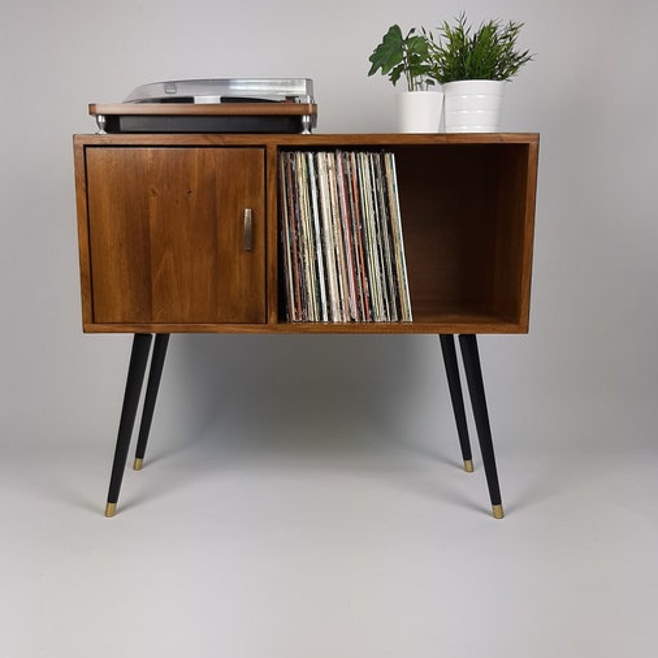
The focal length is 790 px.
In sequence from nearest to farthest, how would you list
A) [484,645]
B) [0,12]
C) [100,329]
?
[484,645]
[100,329]
[0,12]

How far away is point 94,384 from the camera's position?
6.69ft

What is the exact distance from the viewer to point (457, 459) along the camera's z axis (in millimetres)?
1902

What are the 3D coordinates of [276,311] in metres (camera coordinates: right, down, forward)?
(-0.10, -0.03, 1.44)

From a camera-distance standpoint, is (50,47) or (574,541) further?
(50,47)

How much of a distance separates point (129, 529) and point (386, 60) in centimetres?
101

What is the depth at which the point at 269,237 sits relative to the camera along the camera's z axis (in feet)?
4.67

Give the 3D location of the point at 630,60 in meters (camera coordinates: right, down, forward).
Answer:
(0.74, -0.66, 1.96)

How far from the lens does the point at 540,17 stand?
193cm

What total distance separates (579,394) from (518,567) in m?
0.86

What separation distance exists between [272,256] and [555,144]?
0.93 meters

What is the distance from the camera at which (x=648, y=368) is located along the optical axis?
210 centimetres

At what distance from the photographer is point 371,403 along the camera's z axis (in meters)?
2.10

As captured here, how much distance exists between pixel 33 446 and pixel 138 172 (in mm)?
923

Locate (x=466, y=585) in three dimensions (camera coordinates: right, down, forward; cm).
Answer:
(22, 42, 127)

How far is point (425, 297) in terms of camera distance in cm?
184

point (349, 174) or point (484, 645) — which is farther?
point (349, 174)

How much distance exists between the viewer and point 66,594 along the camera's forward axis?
123 cm

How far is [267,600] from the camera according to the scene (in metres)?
1.21

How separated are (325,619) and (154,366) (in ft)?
2.56

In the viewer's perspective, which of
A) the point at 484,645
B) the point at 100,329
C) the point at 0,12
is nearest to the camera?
the point at 484,645

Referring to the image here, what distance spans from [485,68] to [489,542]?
0.88 metres

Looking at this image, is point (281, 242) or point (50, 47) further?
point (50, 47)
